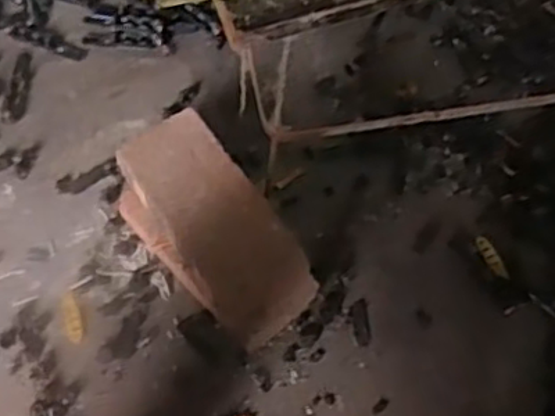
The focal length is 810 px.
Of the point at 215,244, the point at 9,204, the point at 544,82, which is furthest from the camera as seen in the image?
the point at 544,82

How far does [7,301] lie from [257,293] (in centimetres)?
26.9

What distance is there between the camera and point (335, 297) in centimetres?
85.8

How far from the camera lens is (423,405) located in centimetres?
81.6

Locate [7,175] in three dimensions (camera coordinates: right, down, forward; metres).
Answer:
(-0.307, -0.037, 0.896)

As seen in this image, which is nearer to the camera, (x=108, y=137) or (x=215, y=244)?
(x=215, y=244)

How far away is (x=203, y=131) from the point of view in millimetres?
842

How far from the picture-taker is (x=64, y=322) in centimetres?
82.7

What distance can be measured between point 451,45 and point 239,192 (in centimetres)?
36.0

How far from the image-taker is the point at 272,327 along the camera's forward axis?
0.822 metres

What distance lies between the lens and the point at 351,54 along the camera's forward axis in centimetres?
99.8

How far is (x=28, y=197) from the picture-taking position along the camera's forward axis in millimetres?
886

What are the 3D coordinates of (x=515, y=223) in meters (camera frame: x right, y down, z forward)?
(0.259, 0.018, 0.908)

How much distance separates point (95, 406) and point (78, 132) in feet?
1.062

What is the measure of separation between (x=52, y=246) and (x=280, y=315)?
0.856 feet

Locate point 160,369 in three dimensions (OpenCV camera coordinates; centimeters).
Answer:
(-12.0, 16.5, 81.3)

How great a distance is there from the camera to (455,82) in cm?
98.1

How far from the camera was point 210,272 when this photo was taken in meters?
0.790

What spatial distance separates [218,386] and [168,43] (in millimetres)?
420

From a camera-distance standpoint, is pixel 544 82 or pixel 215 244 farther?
pixel 544 82

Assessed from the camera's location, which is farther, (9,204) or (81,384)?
(9,204)

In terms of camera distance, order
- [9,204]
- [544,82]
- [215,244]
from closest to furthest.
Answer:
[215,244], [9,204], [544,82]

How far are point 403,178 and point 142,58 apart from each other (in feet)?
1.114
